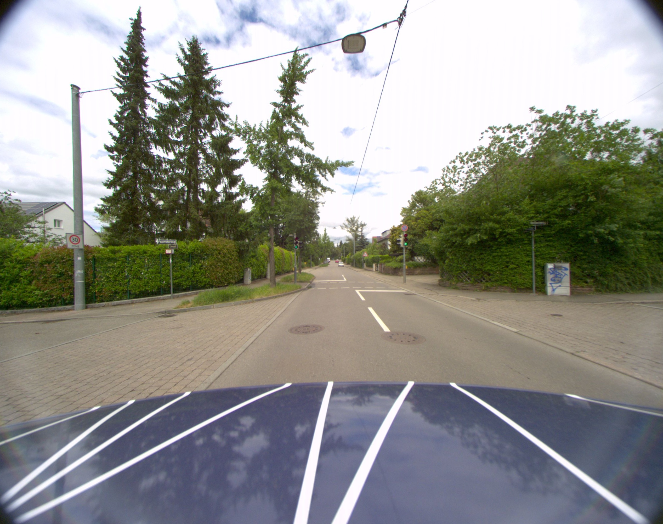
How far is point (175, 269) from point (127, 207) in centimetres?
419

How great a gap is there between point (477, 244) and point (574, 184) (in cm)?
344

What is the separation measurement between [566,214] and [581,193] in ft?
2.62

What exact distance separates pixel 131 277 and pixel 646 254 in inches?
780

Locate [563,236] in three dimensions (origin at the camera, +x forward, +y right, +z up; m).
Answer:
(8.75, 8.50, 0.91)

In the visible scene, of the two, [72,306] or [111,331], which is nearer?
[111,331]

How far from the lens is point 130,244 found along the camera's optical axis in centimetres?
1195

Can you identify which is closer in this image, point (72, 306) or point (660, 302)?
point (660, 302)

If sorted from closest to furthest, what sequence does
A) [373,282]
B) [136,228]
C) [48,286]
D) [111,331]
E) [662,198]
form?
1. [111,331]
2. [662,198]
3. [48,286]
4. [136,228]
5. [373,282]

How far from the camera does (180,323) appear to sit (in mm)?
7471

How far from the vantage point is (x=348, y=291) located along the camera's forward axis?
13.3 meters

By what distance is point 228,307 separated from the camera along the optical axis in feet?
31.0

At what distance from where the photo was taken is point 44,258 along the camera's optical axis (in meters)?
9.93

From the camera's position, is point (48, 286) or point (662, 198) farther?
point (48, 286)

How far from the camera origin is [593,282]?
8.48m

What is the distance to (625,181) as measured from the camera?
717 centimetres

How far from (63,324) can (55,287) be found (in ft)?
9.41

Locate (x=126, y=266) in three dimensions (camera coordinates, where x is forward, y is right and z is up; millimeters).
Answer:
(10391, -8971, -207)

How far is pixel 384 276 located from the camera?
938 inches

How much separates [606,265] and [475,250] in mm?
3948

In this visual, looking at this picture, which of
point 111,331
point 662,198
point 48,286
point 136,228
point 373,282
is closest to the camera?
point 111,331

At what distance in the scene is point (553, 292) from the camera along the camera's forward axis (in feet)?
28.2

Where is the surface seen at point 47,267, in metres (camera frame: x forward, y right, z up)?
(9.76, -11.66, -0.24)
